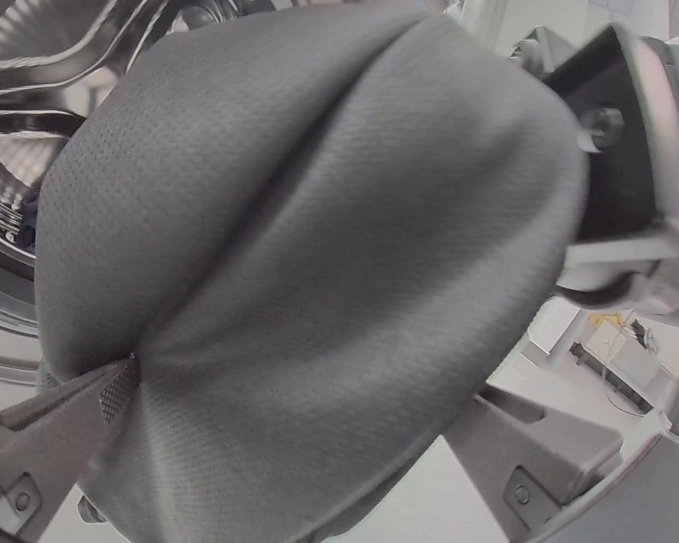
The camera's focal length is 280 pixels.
What is the true 3D distance from point (48, 2) to point (90, 6) (inches)? Answer: 2.5 inches
Is point (25, 303) more remote from the camera than point (90, 6)? Answer: Nope
Along the viewing direction, how far away is point (48, 2) (inches)? Answer: 5.0 inches
Estimate the distance between the camera and point (52, 113). (Unit: inches) Answer: 8.4 inches
